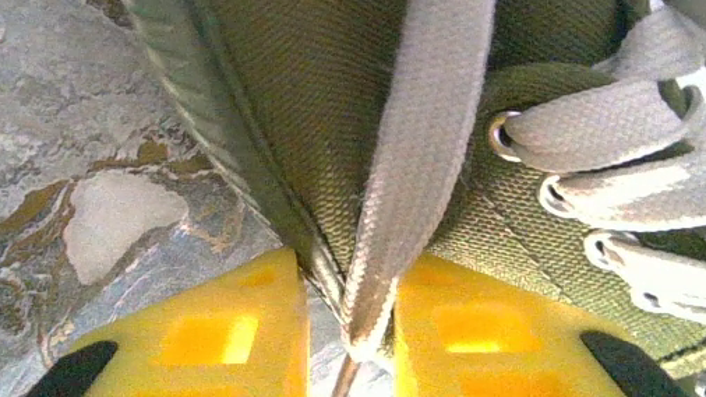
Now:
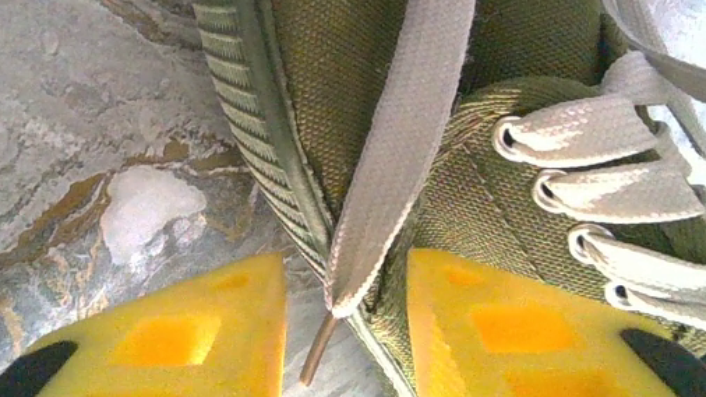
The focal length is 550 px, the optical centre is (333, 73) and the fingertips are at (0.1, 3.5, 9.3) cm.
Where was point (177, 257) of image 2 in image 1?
[156, 272]
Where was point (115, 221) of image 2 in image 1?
[80, 234]
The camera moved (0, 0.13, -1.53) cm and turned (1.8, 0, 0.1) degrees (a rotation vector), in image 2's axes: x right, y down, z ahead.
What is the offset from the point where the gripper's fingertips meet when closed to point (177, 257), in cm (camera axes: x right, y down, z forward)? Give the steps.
Match in image 1: (156, 272)
Lens distortion: small
Without the rotation = (156, 272) rotated by (-1.8, 0, -0.1) degrees = (154, 292)
Disparity in y = 292 - 257 = 35 px
Pixels from centre = 292 - 73 = 219 px
Depth = (focal length × move down - pixels from centre × move ahead) / disparity = (550 × 0.13 - 219 × (-1.53)) / 35 = (71.5 - (-335.07)) / 35 = 406.57 / 35 = 11.6 cm
Right of the camera = (x - centre x) × depth / focal length = (177 - 333) × 11.6 / 550 = -3.3 cm
Down from the camera = (y - centre y) × depth / focal length = (257 - 73) × 11.6 / 550 = 3.9 cm
From the fingertips = (right, down, depth) - fingertips = (-3.3, 3.9, 11.6) - (0.1, 3.5, 9.3) = (-3.4, 0.4, 2.3) cm
Between the fingers? no
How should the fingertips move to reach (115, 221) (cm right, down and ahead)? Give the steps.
Match in image 1: (80, 234)
Lens distortion: small
Without the rotation = (80, 234) rotated by (-1.8, 0, -0.1) degrees = (78, 253)
Disparity in x = 78 - 115 = -37 px
Pixels from centre = 78 - 333 = -255 px
Depth = (focal length × move right - pixels from centre × move ahead) / disparity = (550 × 0 - (-255) × (-1.53)) / (-37) = (0 - 390.15) / (-37) = -390.15 / (-37) = 10.5 cm
Right of the camera = (x - centre x) × depth / focal length = (115 - 333) × 10.5 / 550 = -4.2 cm
Down from the camera = (y - centre y) × depth / focal length = (221 - 73) × 10.5 / 550 = 2.8 cm
From the fingertips = (right, down, depth) - fingertips = (-4.2, 2.8, 10.5) - (0.1, 3.5, 9.3) = (-4.3, -0.7, 1.2) cm
Between the fingers? maybe
